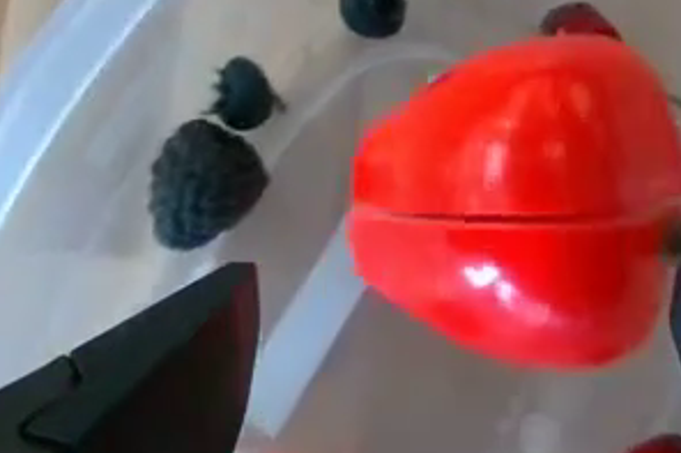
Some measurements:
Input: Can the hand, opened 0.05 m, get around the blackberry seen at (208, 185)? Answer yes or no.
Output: Yes
